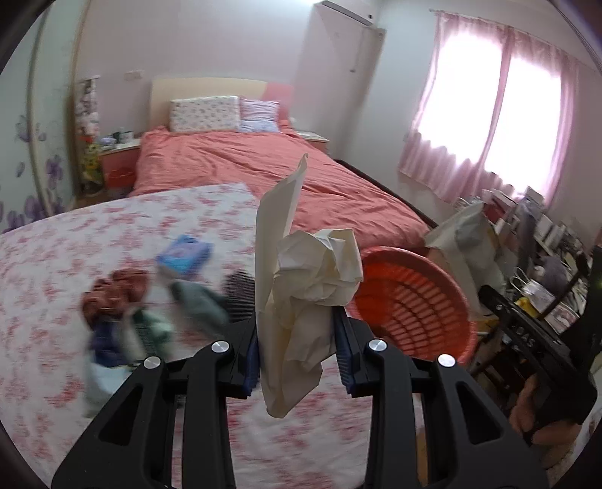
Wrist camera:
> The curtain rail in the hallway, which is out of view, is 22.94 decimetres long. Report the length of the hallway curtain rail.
The hallway curtain rail is 22.94 decimetres long.
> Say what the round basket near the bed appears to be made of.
The round basket appears to be made of plastic.
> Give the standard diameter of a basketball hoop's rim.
18 inches (about 45.7 cm)
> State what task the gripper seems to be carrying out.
The gripper seems to be picking up a piece of cream-coloured cloth, perhaps to sort or tidy laundry.
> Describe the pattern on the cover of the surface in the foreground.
The cover has a pinkish-red floral-looking pattern on a pale background.
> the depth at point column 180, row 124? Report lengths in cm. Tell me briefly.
About 165.0 cm.
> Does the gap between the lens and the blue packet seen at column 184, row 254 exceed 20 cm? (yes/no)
Yes.
